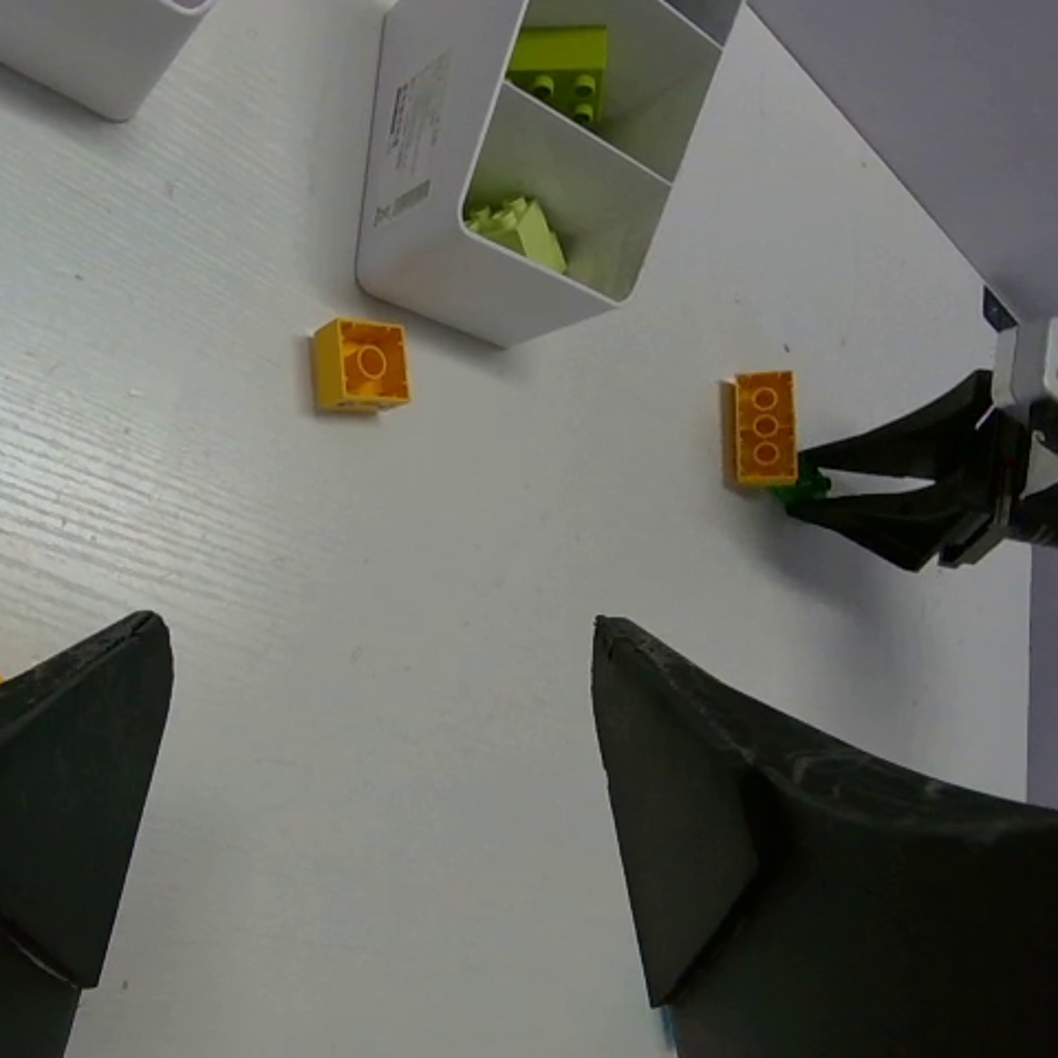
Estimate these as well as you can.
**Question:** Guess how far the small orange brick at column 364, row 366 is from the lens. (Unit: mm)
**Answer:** 348mm

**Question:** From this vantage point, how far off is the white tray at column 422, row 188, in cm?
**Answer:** 33cm

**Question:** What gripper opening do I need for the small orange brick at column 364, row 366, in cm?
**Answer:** 4cm

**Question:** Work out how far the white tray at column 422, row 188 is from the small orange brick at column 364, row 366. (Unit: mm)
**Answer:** 71mm

